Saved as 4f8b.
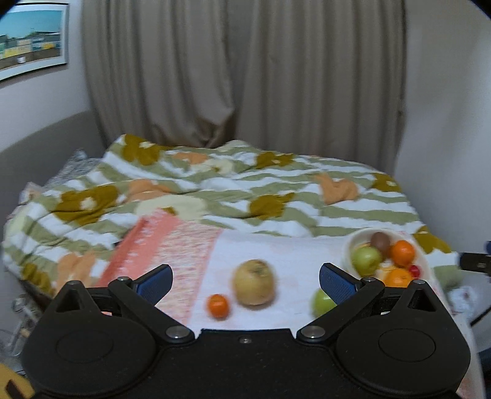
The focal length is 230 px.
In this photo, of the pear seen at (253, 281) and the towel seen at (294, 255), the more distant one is the towel.
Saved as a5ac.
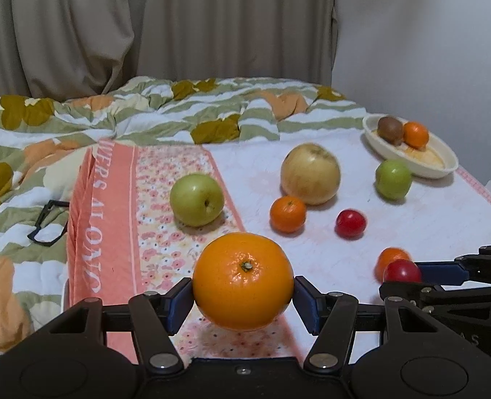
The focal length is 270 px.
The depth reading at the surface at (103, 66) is 105.7 centimeters.
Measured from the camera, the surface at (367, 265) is 24.5 centimeters away.
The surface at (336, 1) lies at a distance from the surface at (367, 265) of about 154.2 centimeters.
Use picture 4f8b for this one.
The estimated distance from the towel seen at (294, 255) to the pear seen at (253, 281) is 14.3 centimeters.
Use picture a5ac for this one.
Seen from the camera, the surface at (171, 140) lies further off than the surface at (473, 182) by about 36.8 centimeters.
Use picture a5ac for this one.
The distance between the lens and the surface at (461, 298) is 10.2 centimeters.
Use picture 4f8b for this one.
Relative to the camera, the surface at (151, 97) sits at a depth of 124.1 centimeters.
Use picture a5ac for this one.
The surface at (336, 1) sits 115.1 centimeters from the camera.
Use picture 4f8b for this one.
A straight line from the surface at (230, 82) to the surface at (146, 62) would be 57.3 centimeters long.
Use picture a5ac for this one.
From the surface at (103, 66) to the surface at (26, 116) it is 50.3 centimeters.
